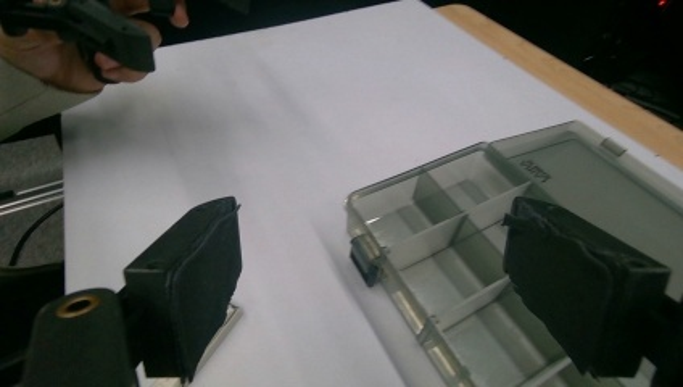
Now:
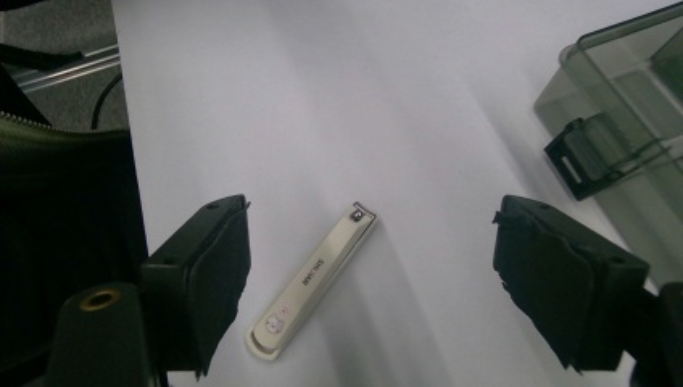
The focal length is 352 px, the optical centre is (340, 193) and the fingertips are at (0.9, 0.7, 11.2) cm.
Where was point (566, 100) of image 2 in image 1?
[351, 226]
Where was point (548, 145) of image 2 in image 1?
[350, 254]
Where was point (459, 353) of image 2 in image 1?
out of view
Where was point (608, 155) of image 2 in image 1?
[367, 256]
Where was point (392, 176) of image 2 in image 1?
[253, 280]
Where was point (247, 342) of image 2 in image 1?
out of view
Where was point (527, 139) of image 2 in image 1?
[342, 250]
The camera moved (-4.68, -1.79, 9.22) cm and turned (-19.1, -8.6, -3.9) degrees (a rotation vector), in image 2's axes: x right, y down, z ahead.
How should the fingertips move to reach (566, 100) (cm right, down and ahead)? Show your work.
Match in image 1: (351, 226)
Lens distortion: small
With the camera's turn undone = (351, 226) rotated by (19.1, 8.6, 3.9) degrees = (408, 109)
Shift in x = 408 - 566 = -158 px
Pixels from centre = 408 - 340 = 68 px
Depth = (focal length * move right - pixels from centre * move ahead) / shift = (352 * (-4.68) - 68 * 9.22) / (-158) = (-1647.36 - 626.96) / (-158) = -2274.32 / (-158) = 14.4 cm
Right of the camera = (x - centre x) * depth / focal length = (566 - 340) * 14.4 / 352 = 9.2 cm
Down from the camera = (y - centre y) * depth / focal length = (100 - 193) * 14.4 / 352 = -3.8 cm
Offset = (right, down, depth) - fingertips = (9.2, -3.8, 14.4) - (0.9, 0.7, 11.2) = (8.3, -4.5, 3.2) cm
Between the fingers? no
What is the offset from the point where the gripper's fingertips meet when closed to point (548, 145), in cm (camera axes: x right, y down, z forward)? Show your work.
Match in image 1: (350, 254)
Lens distortion: small
With the camera's turn undone = (350, 254) rotated by (19.1, 8.6, 3.9) degrees = (404, 138)
Shift in x = 404 - 548 = -144 px
Pixels from centre = 404 - 340 = 64 px
Depth = (focal length * move right - pixels from centre * move ahead) / shift = (352 * (-4.68) - 64 * 9.22) / (-144) = (-1647.36 - 590.08) / (-144) = -2237.44 / (-144) = 15.5 cm
Right of the camera = (x - centre x) * depth / focal length = (548 - 340) * 15.5 / 352 = 9.2 cm
Down from the camera = (y - centre y) * depth / focal length = (145 - 193) * 15.5 / 352 = -2.1 cm
Offset = (right, down, depth) - fingertips = (9.2, -2.1, 15.5) - (0.9, 0.7, 11.2) = (8.3, -2.8, 4.3) cm
Between the fingers? no
